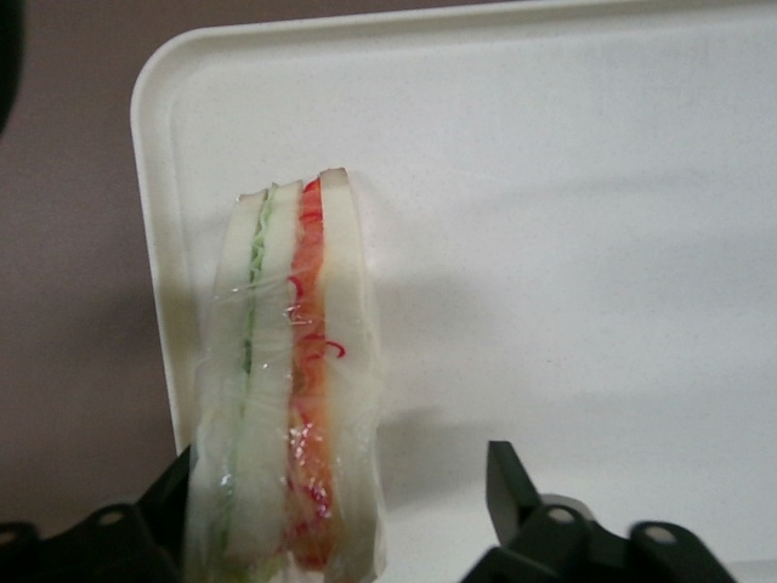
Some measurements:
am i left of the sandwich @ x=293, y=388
no

